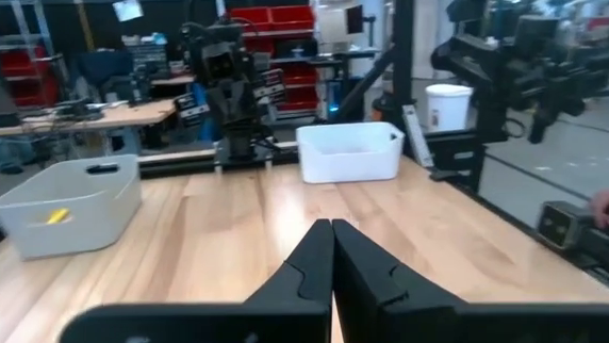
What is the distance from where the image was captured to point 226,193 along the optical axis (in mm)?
629

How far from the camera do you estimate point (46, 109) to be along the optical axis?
1943 mm

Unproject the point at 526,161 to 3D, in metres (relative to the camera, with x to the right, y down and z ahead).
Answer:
(2.014, -0.091, 3.121)

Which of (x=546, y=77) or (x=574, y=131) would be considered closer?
(x=546, y=77)

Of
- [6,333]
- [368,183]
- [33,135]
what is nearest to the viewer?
[6,333]

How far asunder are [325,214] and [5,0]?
15.566 ft

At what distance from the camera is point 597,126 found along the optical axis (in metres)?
4.050

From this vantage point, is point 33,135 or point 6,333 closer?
point 6,333

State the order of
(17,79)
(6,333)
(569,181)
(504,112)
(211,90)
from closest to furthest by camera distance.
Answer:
(6,333) → (211,90) → (504,112) → (569,181) → (17,79)

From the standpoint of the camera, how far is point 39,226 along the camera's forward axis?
0.433 meters

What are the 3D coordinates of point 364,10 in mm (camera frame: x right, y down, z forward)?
(703, -1888, 4057)

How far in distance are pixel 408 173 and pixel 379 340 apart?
25.38 inches

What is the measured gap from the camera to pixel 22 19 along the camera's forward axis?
3.644 meters

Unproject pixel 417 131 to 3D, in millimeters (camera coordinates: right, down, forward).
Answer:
(243, -86, 743)

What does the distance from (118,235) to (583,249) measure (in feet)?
1.920

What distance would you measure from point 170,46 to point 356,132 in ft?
13.331

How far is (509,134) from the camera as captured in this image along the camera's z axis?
33.14 inches

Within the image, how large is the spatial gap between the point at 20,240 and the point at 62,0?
450.5 centimetres

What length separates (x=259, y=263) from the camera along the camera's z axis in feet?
1.366

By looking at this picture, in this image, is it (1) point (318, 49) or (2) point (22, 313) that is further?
(1) point (318, 49)

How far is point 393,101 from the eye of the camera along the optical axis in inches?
30.10

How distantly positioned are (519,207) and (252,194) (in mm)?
2282

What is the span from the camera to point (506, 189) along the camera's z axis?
258.1cm
